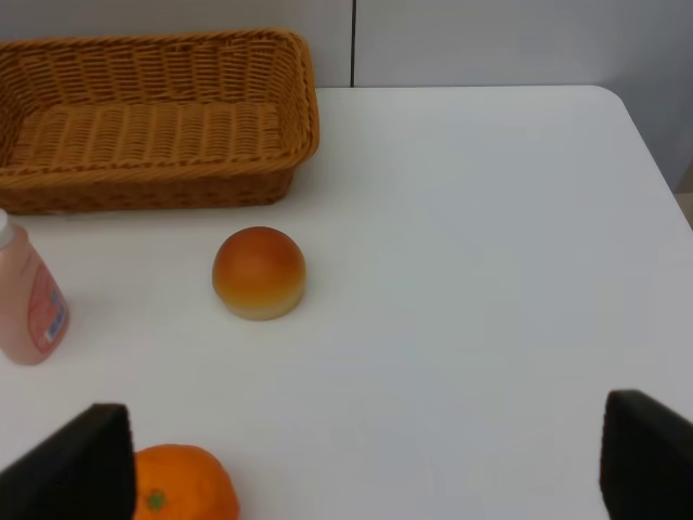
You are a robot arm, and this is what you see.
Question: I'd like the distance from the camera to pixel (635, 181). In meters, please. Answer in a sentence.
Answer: Relative to the camera, pixel (635, 181) sits at a depth of 0.563 meters.

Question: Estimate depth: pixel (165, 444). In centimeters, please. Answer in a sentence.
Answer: From the viewpoint of this photo, pixel (165, 444) is 36.4 centimeters away.

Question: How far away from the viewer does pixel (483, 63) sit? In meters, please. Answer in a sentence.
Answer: Pixel (483, 63) has a depth from the camera of 0.644 meters.

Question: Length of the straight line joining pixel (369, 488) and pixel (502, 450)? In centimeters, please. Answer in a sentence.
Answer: The actual distance between pixel (369, 488) and pixel (502, 450) is close to 8.4 centimeters.

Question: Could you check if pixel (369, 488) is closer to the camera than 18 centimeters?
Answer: No

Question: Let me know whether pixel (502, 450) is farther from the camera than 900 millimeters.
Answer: No

